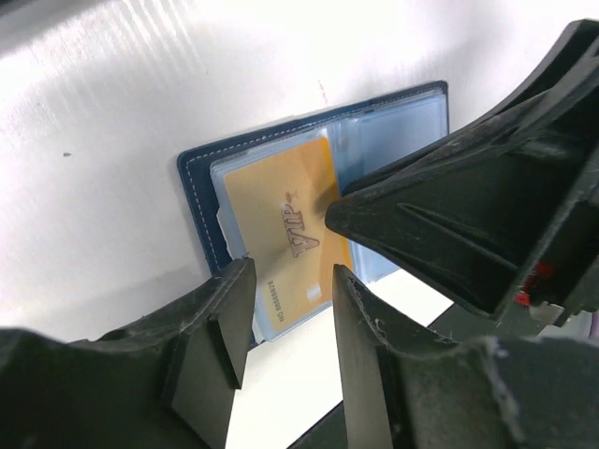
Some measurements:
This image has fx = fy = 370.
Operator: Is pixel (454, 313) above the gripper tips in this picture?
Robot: No.
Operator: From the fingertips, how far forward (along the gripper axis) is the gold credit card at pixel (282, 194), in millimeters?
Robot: 34 millimeters or so.
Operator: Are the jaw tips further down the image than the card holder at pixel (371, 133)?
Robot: Yes.
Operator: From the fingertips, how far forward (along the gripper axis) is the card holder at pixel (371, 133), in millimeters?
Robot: 73 millimeters or so.
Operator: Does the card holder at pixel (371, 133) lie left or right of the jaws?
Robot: The answer is right.
